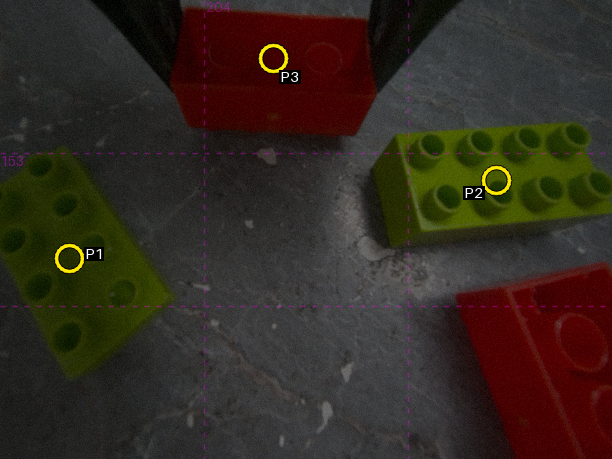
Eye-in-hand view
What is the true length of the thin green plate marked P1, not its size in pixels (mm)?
Probably 63 mm.
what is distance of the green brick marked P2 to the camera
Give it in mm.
It's 75 mm away.
